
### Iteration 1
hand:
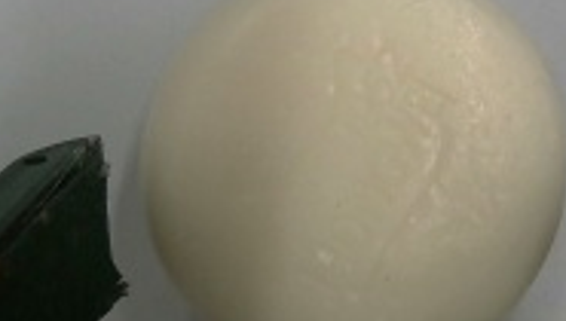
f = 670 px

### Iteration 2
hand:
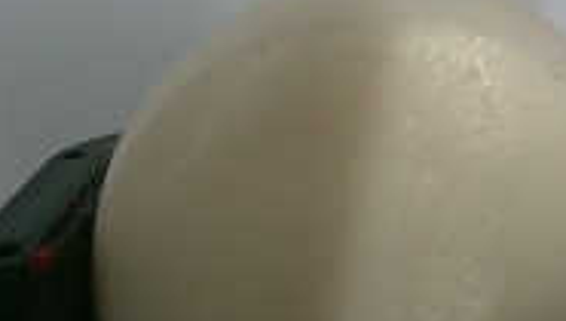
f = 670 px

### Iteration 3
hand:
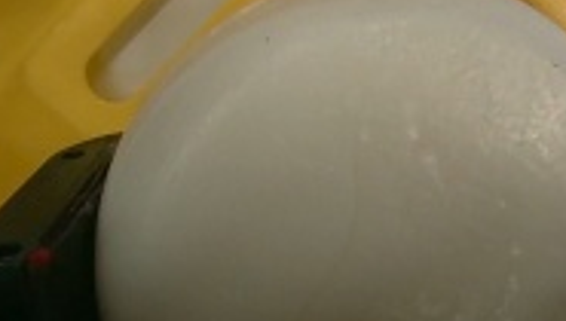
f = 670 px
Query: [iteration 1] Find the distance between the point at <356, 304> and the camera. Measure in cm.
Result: 9.3
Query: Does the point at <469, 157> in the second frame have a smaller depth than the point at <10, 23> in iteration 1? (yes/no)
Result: Yes
